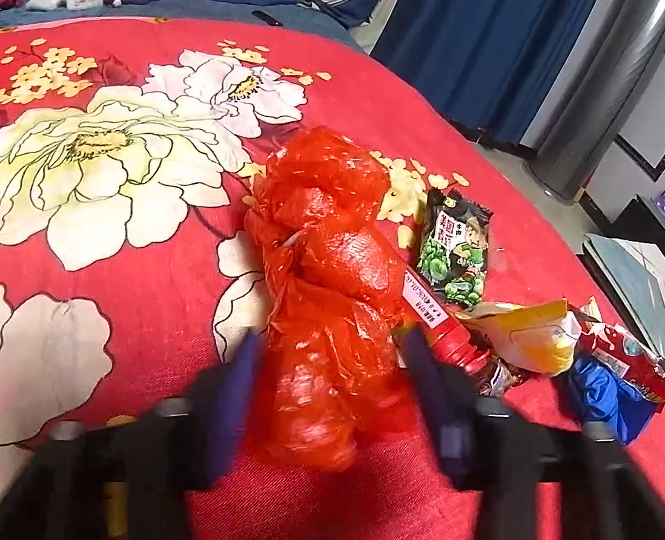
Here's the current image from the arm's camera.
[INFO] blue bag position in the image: (604, 396)
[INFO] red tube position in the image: (440, 329)
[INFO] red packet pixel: (631, 365)
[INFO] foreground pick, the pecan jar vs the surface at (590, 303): Not visible
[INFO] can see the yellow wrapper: Yes
